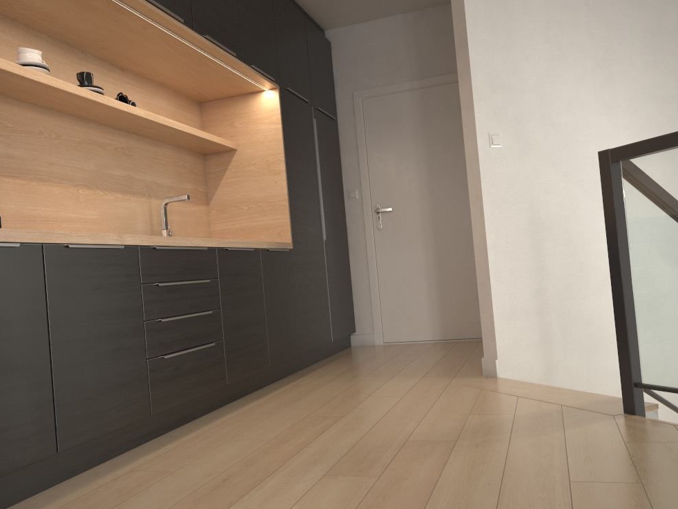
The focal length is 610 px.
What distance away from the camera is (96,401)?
2.19 metres

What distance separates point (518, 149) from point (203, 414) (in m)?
2.18

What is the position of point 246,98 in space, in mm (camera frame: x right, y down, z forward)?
(-624, -1049, 4120)

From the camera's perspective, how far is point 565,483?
1.66 meters

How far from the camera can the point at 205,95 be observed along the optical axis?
4.08 m

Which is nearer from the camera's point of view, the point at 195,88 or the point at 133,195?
the point at 133,195

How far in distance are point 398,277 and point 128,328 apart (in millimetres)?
2951

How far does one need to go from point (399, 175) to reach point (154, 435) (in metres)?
3.11

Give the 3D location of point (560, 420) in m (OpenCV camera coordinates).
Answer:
(0.83, 0.62, 2.30)

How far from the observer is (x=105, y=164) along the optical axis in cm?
325

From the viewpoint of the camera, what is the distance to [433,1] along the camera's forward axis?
4.84m

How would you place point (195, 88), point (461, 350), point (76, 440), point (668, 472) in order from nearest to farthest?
point (668, 472) → point (76, 440) → point (195, 88) → point (461, 350)

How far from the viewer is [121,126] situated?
3317 millimetres

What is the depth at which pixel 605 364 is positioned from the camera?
11.8 ft

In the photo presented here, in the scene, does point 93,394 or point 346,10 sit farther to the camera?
point 346,10

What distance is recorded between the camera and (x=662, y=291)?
217cm

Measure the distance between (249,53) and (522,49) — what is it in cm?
159

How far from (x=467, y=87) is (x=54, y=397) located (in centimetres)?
250

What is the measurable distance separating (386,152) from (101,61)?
2.45m

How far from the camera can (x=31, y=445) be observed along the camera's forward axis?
75.1 inches

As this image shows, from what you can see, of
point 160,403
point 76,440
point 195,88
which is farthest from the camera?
point 195,88

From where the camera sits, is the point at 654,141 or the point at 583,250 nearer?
the point at 654,141

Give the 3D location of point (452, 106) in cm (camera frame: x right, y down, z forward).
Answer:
(91, -119, 490)
